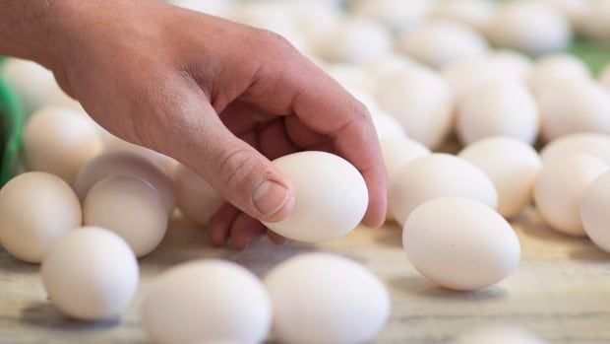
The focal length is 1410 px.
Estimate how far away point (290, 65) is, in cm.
70.8
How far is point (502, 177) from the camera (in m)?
0.788
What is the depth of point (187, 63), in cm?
68.4
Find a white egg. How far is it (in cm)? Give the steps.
Location: (460, 243)
Edge pixels: (404, 228), (518, 259)
Size in the image = sqrt((518 - 404)^2 + (259 - 228)^2) = 118 px
Actual size ≈ 5.6 cm
Distance = focal length * actual size / size in the image = 1410 * 5.6 / 118 = 66.9 cm
